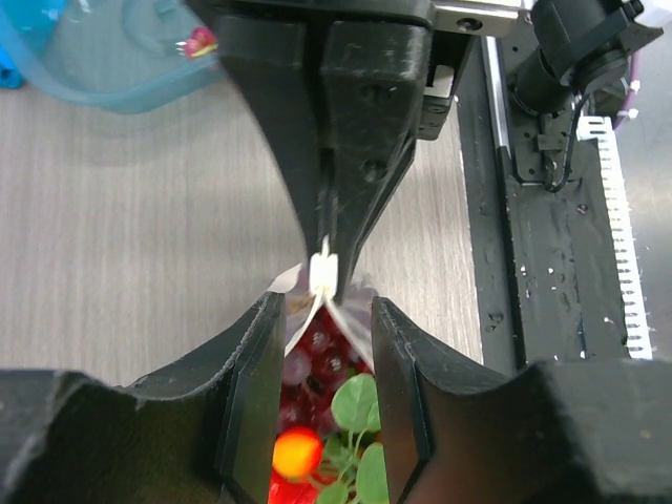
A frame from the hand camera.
Tell me how long the green leaf at (x=355, y=398) is, end to end. Reply in plain English. My estimate is 1.2 inches.
What width must the gripper clear to close on the green leaf at (x=355, y=398)? Reply in plain English. Looks like 0.8 inches.
distance camera the green leaf at (x=355, y=398)
Reply in plain English. Its depth is about 8.6 inches.
